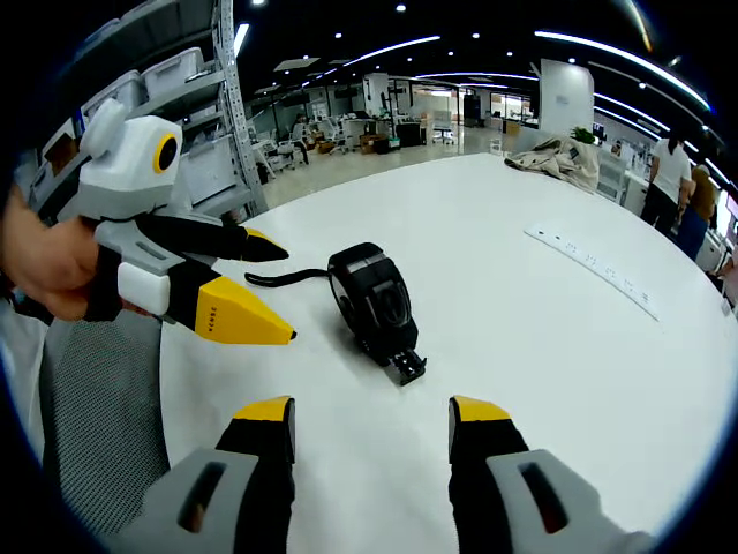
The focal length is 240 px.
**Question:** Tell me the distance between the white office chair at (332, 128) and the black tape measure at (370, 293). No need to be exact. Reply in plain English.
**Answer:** The distance from the white office chair at (332, 128) to the black tape measure at (370, 293) is 5295 mm.

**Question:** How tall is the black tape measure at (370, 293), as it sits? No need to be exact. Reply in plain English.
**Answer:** The black tape measure at (370, 293) stands 84 mm high.

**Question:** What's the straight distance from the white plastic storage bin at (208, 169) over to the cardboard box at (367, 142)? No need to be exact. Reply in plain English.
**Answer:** Measured point to point, the white plastic storage bin at (208, 169) and the cardboard box at (367, 142) are 3878 mm apart.

